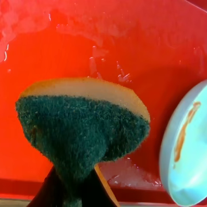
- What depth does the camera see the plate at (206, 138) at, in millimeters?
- Approx. 323 mm
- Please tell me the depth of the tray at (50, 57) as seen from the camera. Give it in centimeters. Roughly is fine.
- Approx. 20 cm
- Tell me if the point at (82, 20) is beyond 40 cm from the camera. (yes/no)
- No
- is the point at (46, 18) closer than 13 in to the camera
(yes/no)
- Yes
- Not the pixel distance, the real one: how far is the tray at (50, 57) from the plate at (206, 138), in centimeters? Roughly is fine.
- Approx. 27 cm
